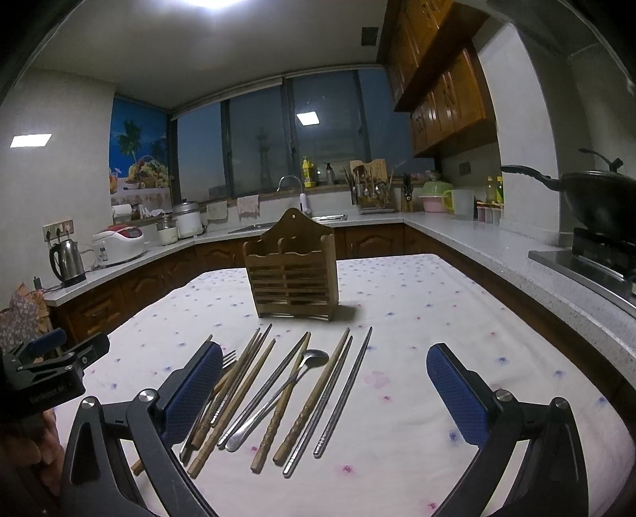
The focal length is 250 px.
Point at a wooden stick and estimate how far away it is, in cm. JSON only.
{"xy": [286, 448], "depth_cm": 17.0}
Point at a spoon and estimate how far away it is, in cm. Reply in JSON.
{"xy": [314, 358], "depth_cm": 30.4}
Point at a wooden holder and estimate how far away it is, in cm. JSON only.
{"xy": [290, 264], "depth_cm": 39.1}
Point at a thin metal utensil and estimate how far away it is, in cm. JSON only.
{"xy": [321, 446], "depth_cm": 17.3}
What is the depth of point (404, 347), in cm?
29.9
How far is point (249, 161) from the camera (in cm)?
208.3
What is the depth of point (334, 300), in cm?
42.5
